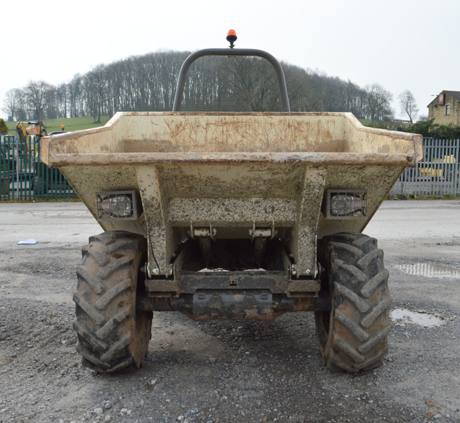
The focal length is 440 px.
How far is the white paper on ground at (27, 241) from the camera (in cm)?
701.6
